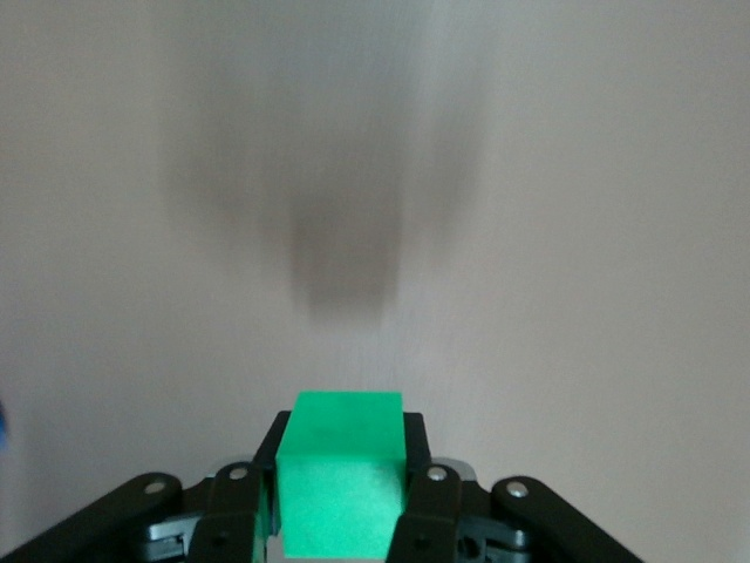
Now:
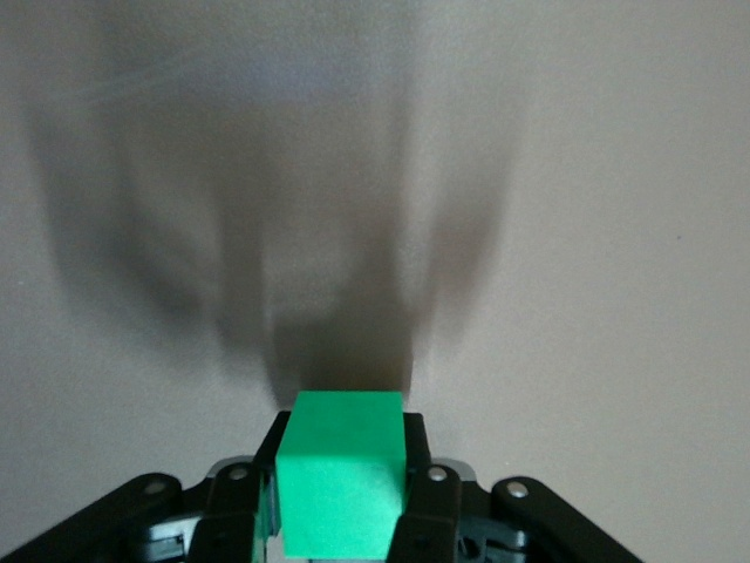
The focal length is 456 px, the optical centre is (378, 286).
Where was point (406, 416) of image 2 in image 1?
on the gripper
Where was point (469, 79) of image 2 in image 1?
hidden
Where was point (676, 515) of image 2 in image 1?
out of view
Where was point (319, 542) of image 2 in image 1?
moved
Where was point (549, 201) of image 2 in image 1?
hidden
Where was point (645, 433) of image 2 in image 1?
out of view
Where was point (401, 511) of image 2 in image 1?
moved
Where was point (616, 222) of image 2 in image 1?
hidden
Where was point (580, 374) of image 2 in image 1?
out of view
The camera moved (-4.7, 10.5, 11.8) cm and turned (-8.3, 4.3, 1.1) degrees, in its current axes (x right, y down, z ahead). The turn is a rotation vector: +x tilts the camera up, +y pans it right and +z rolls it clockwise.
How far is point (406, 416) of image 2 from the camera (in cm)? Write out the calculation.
In image 1: it moves with the camera, so can't triangulate
Estimated depth ≈ 15.7 cm
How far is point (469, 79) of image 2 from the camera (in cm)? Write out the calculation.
In image 1: hidden, so can't triangulate
Estimated depth ≈ 12.7 cm
